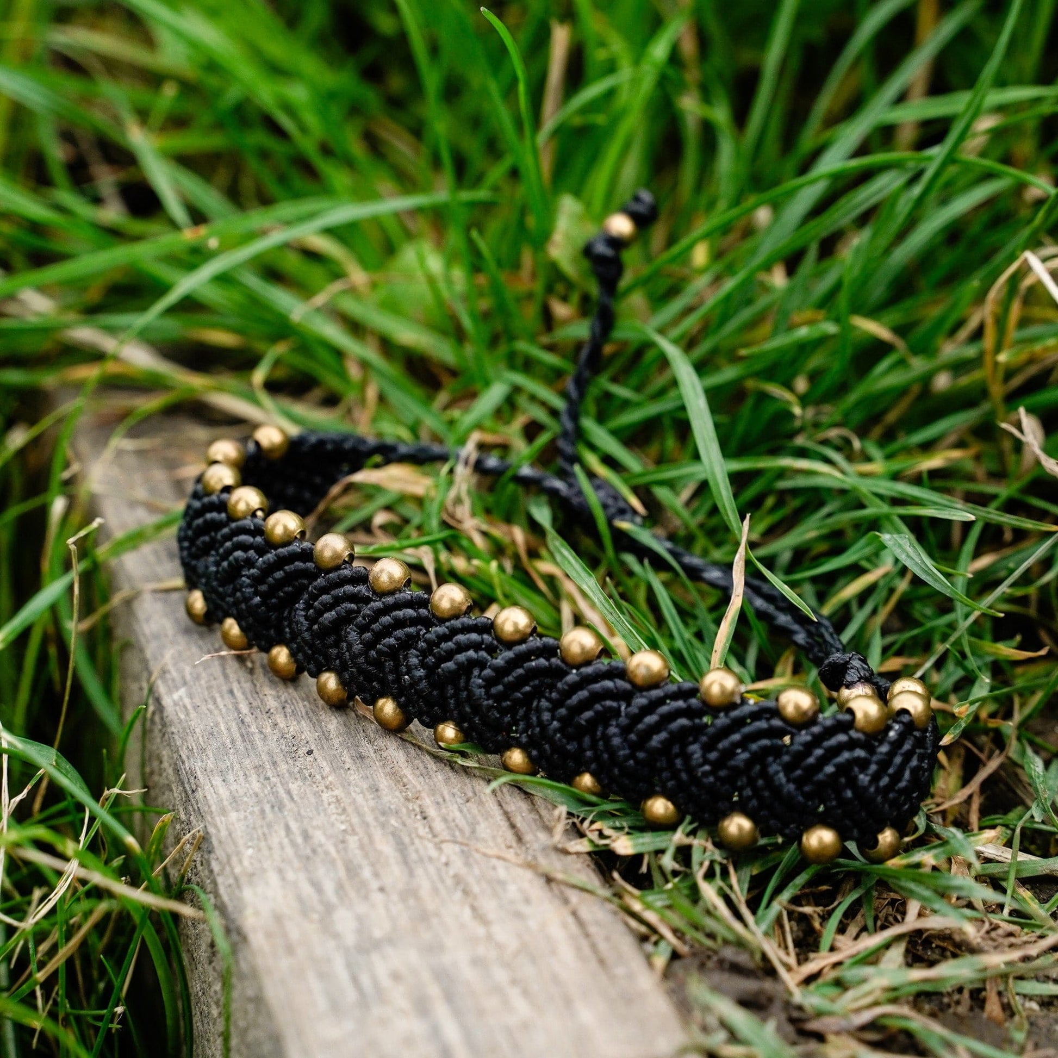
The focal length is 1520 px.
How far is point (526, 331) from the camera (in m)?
0.170
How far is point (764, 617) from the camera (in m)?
0.145
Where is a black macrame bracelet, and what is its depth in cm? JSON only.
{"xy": [548, 673], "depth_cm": 13.0}
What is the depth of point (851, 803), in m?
0.122
